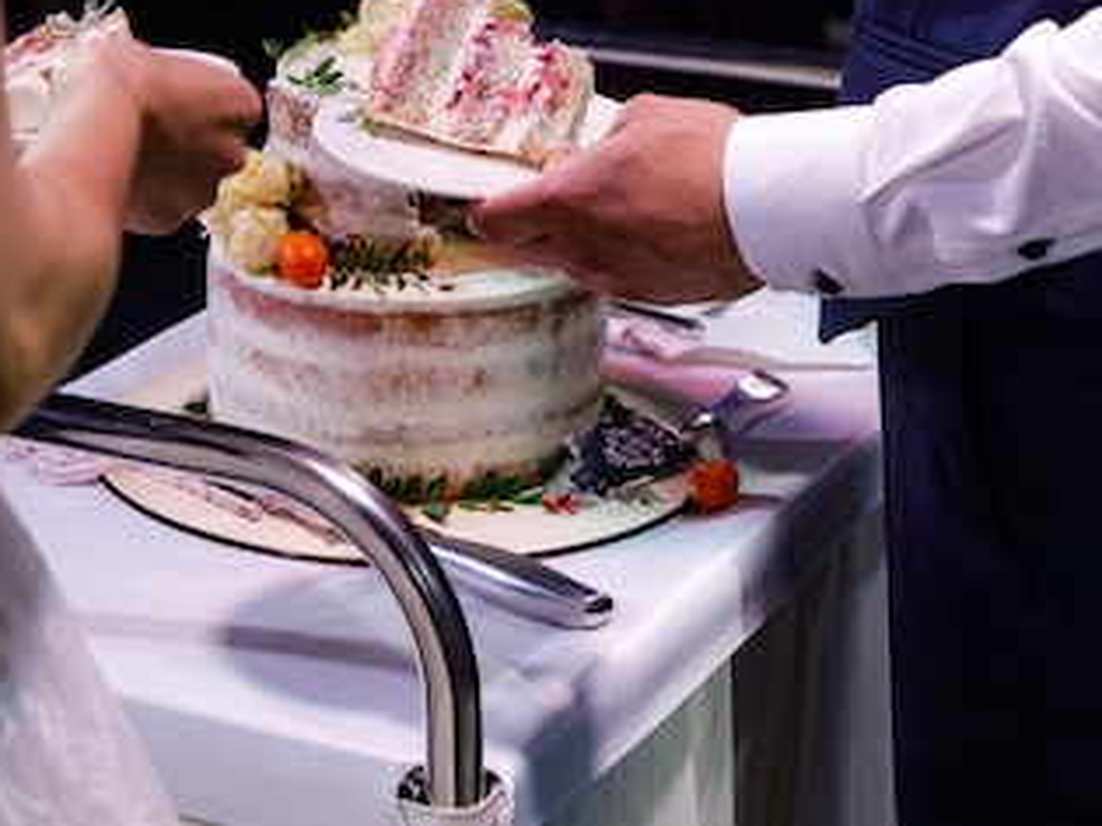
estimated width of the cake knife at 488,572 - 0.03 m.
the wedding cake at 400,260 distance from the cake knife at 488,572 - 0.24 m.
